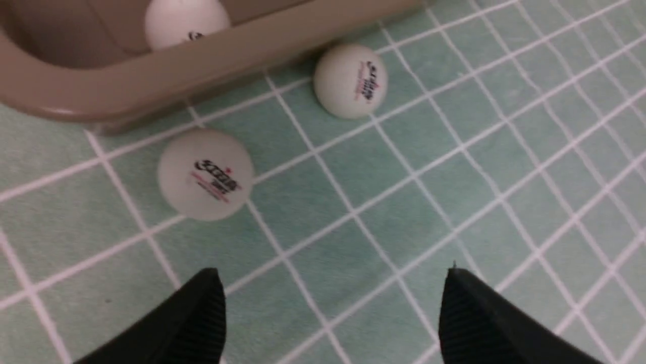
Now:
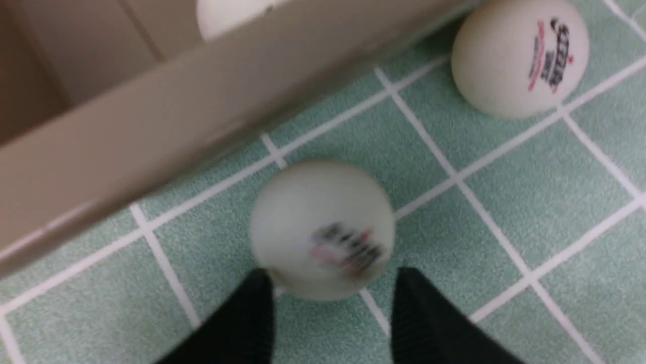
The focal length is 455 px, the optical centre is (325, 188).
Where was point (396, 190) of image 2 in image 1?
[278, 154]
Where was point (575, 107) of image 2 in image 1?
[381, 120]
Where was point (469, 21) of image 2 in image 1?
[324, 57]
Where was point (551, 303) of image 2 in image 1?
[363, 226]
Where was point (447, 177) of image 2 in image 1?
[309, 150]
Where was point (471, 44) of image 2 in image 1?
[327, 70]
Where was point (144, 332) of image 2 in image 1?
[102, 225]
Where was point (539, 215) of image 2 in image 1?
[359, 177]
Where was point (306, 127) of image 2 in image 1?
[220, 107]
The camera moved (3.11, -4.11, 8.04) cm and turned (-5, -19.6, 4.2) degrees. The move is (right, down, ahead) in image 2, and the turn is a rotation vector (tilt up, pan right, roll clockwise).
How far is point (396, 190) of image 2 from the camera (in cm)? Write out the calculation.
In image 1: (278, 154)
Lens distortion: small
Without the rotation = (278, 154) rotated by (5, 19.6, -4.2) degrees = (432, 110)
Shift in y = 110 - 190 = -80 px
Pixels from centre = 110 - 188 = -78 px
Depth = (focal length · move down - pixels from centre · move ahead) / shift = (455 · (-4.11) - (-78) · 8.04) / (-80) = (-1870.05 - (-627.12)) / (-80) = -1242.93 / (-80) = 15.5 cm
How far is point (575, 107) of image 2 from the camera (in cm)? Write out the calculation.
In image 1: (381, 120)
Lens distortion: small
Without the rotation = (381, 120) rotated by (5, 19.6, -4.2) degrees = (548, 58)
Shift in y = 58 - 107 = -49 px
Pixels from centre = 58 - 188 = -130 px
Depth = (focal length · move down - pixels from centre · move ahead) / shift = (455 · (-4.11) - (-130) · 8.04) / (-49) = (-1870.05 - (-1045.2)) / (-49) = -824.85 / (-49) = 16.8 cm
